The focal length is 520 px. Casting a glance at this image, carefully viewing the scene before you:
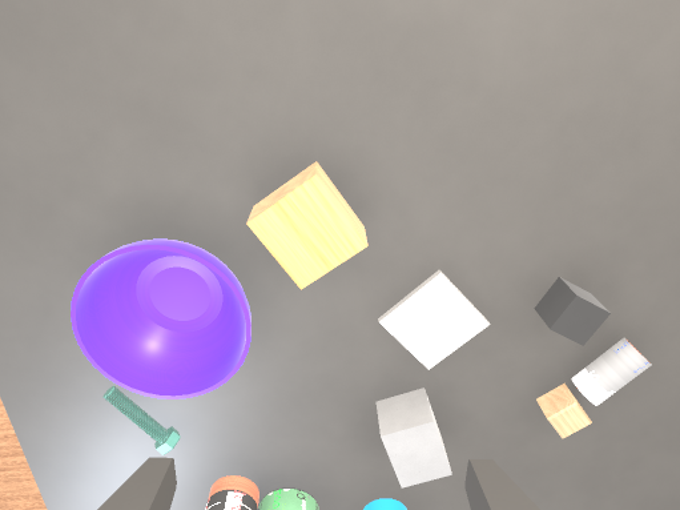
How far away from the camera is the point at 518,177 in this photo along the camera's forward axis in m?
0.35

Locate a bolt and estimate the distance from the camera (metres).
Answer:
(144, 420), 0.404 metres

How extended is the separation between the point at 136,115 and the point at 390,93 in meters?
0.16

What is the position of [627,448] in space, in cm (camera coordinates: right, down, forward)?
(24.3, 16.4, 44.4)

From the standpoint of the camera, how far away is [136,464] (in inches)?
17.24

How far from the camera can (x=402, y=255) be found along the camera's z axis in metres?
0.37

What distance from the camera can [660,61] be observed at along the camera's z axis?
1.062 ft

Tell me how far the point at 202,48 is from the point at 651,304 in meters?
0.36

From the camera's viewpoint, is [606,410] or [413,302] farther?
[606,410]

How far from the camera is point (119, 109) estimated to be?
32.6 centimetres

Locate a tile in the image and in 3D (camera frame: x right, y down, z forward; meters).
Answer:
[434,320], at (0.069, 0.048, 0.384)

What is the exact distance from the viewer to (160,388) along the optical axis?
1.169 feet

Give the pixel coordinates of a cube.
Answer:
(563, 410)

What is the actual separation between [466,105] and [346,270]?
135 millimetres

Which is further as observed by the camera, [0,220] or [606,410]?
[606,410]

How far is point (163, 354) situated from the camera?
1.229 feet

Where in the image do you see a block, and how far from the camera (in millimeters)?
(308, 227), 321 millimeters

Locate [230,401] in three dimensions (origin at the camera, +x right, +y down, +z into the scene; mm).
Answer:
(-87, 117, 415)

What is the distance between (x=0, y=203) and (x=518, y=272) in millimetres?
358

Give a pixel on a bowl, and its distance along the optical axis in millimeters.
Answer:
[163,318], 379 millimeters

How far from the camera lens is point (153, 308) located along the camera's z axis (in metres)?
0.38
